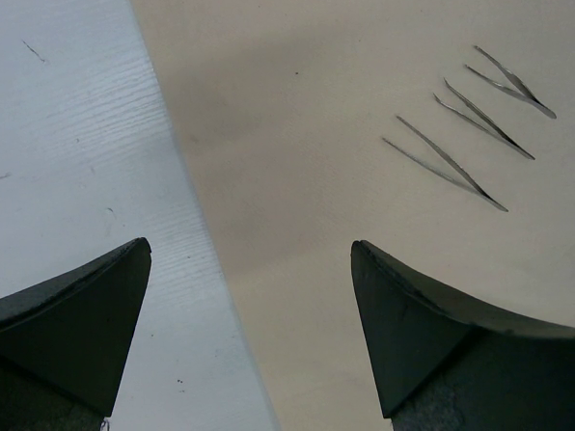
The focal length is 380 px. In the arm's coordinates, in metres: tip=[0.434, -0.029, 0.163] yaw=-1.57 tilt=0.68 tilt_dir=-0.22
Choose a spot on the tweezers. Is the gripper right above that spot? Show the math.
Tweezers: pixel (524, 94)
Going straight down, the gripper lands at: (227, 184)
Gap right in the picture ≈ 0.246 m
Gap up in the picture ≈ 0.071 m
Picture right, in the arm's axes = (cos(yaw), sin(yaw)) = (cos(-1.57), sin(-1.57)) = (0.001, -1.000)
Picture up, in the arm's axes = (-sin(yaw), cos(yaw)) = (1.000, 0.001)
Move = gap right × picture right + gap up × picture up = 0.246 × (0.001, -1.000) + 0.071 × (1.000, 0.001) = (0.071, -0.246) m
Target = tip + move = (0.434, -0.029) + (0.071, -0.246) = (0.505, -0.275) m
Length of the move = √(0.071² + (-0.246)²) = 0.256 m
Lined up (within 0.02 m)? 0.256 ≥ 0.02, so no
